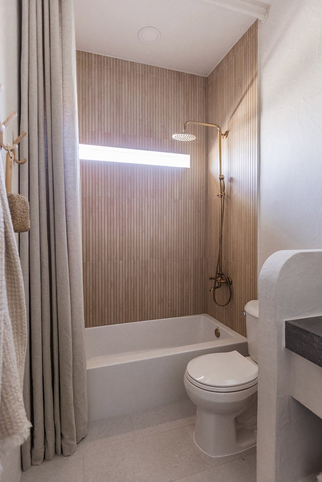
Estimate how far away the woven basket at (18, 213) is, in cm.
90.0
